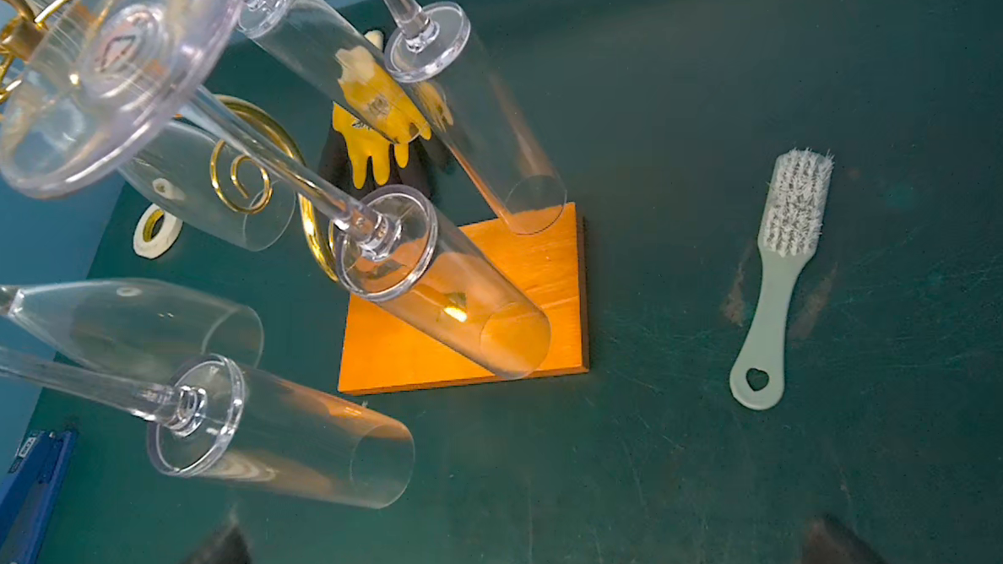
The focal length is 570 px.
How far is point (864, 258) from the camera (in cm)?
35.6
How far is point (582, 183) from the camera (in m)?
0.47
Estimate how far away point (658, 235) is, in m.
0.42
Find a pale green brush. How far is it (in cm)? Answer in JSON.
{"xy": [792, 216], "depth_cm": 37.4}
